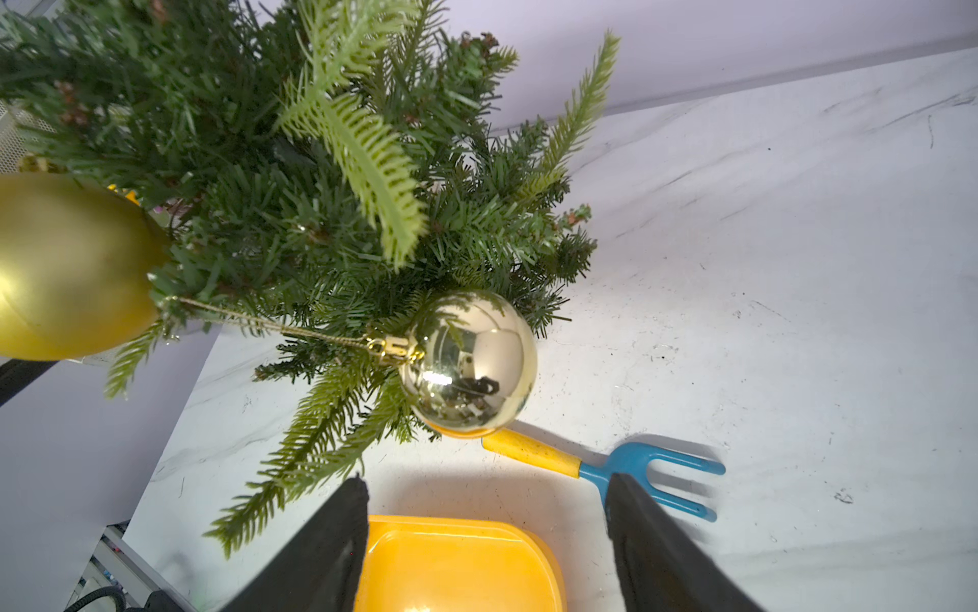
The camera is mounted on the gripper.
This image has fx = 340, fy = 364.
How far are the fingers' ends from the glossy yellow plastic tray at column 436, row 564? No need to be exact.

33cm

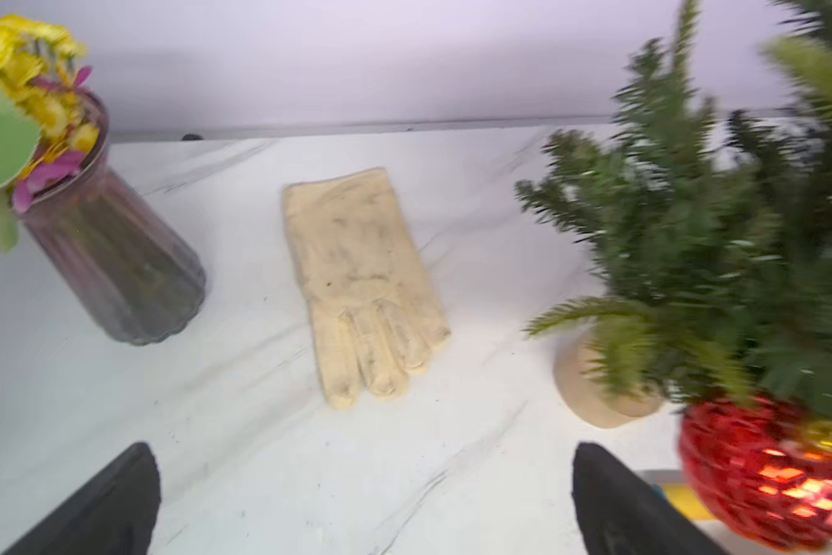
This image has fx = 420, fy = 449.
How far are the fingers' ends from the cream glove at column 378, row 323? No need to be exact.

32cm

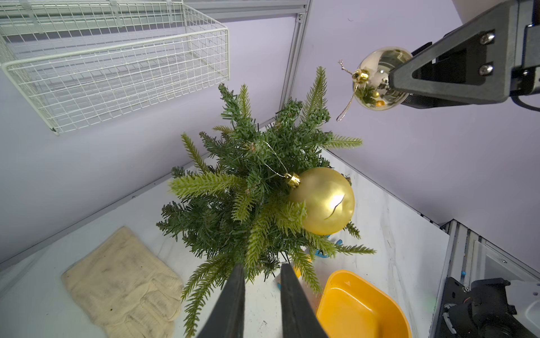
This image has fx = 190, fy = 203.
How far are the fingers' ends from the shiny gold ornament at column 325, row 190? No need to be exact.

8cm

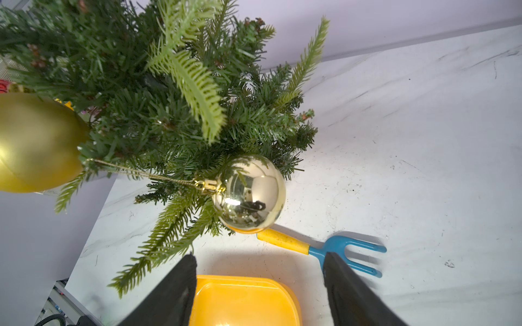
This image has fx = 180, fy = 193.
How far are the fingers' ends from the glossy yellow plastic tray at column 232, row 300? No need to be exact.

33cm

